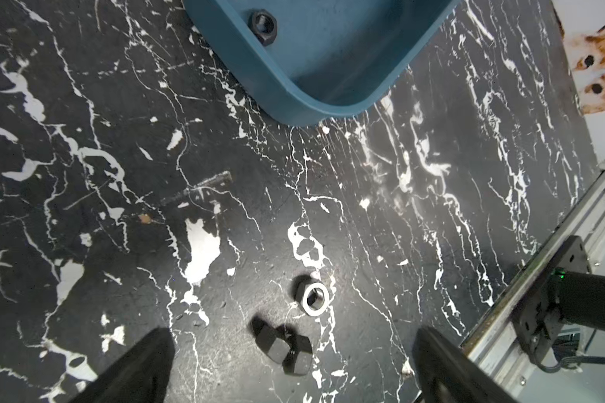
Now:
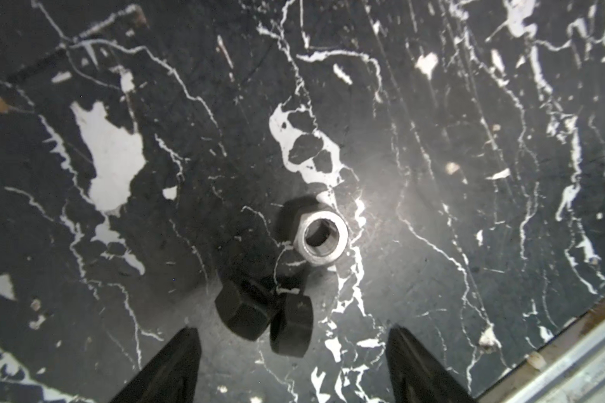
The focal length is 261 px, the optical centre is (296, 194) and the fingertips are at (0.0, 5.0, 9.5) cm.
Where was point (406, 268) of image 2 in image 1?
[358, 320]
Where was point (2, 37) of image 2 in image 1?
[157, 184]
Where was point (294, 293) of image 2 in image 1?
[300, 335]
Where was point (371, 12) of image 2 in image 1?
[338, 178]
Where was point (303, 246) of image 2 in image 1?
[305, 305]
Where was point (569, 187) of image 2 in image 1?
[438, 270]
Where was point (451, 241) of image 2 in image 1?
[381, 302]
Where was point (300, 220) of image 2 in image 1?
[305, 288]
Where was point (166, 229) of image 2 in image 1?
[225, 294]
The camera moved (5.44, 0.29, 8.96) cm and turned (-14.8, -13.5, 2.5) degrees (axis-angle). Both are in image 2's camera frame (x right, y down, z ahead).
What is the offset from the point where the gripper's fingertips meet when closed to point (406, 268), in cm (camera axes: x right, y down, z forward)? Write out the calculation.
Same point in image 1: (358, 320)
Lens distortion: small, but non-square pixels can throw off triangulation
Estimated depth ≈ 13.9 cm
Right of the camera ≈ 5.9 cm
Down from the camera ≈ 3.7 cm
Offset = (right, down, depth) − fingertips = (5.9, 3.7, 13.9) − (0.0, 5.0, 9.5) = (5.9, -1.3, 4.4) cm
Between the fingers? no
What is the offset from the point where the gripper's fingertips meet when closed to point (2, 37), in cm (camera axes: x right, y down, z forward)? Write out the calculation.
Same point in image 1: (157, 184)
Lens distortion: small
Corrected for the turn = (157, 184) rotated by (14.8, 13.5, -2.5) degrees = (223, 123)
Disparity in x = 223 − 2 = 221 px
Pixels from centre = 223 − 296 = -73 px
Depth = (focal length × move right − pixels from centre × move ahead) / disparity = (261 × 5.44 − (-73) × 8.96) / 221 = (1419.84 − (-654.08)) / 221 = 2073.92 / 221 = 9.4 cm
Right of the camera ≈ -10.6 cm
Down from the camera ≈ -5.3 cm
Offset = (right, down, depth) − fingertips = (-10.6, -5.3, 9.4) − (0.0, 5.0, 9.5) = (-10.6, -10.3, -0.1) cm
Between the fingers? no
